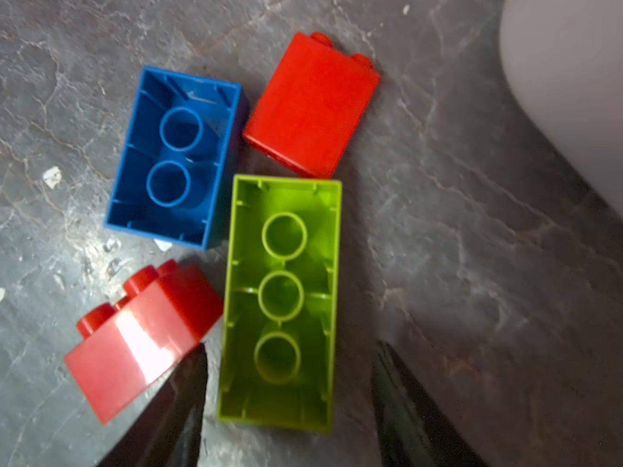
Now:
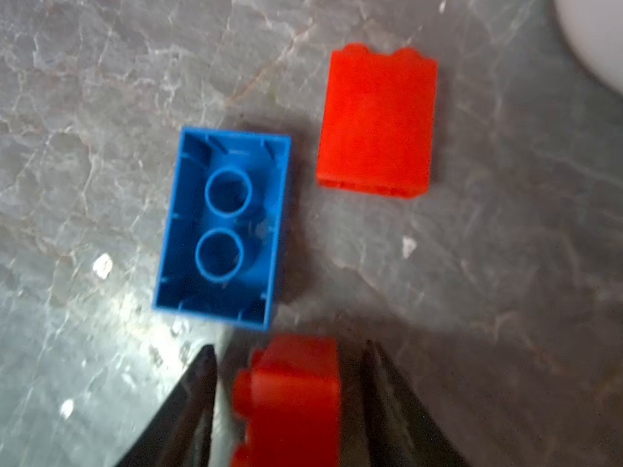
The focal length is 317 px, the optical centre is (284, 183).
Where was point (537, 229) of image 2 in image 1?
[438, 224]
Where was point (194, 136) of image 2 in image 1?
[154, 76]
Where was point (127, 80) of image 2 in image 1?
[104, 10]
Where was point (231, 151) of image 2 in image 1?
[189, 95]
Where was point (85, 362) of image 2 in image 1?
[21, 258]
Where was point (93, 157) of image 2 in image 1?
[60, 75]
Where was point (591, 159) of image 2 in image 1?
[497, 174]
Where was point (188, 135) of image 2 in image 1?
[148, 74]
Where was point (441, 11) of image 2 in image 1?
[403, 13]
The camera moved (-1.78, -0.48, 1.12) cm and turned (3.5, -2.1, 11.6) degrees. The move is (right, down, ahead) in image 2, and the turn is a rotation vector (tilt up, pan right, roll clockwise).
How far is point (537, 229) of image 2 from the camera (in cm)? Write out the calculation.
In image 1: (438, 224)
Lens distortion: small
With the camera's turn undone = (438, 224) rotated by (-3.5, 2.1, -11.6) degrees = (461, 211)
Disparity in x = 461 - 537 = -76 px
Pixels from centre = 461 - 284 = 177 px
Depth = (focal length * move right - pixels from centre * move ahead) / disparity = (317 * (-1.78) - 177 * 1.12) / (-76) = (-564.26 - 198.24) / (-76) = -762.5 / (-76) = 10.0 cm
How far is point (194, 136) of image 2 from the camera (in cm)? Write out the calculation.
In image 1: (154, 76)
Lens distortion: small, but non-square pixels can throw off triangulation
Depth by eye ~ 9.3 cm
